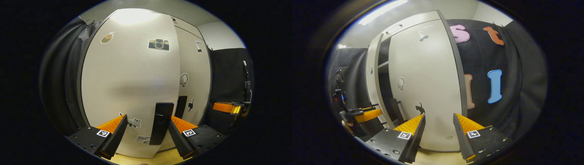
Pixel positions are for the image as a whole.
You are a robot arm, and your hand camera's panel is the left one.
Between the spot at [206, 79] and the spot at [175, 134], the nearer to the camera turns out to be the spot at [175, 134].
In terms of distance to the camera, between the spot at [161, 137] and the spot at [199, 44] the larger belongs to the spot at [199, 44].
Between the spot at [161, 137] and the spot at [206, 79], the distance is 29.3 cm.
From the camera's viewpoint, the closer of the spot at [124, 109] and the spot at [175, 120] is the spot at [175, 120].
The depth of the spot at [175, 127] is 8.5 cm.
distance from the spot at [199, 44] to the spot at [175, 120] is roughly 36.9 cm
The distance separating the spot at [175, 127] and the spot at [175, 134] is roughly 1.5 cm.
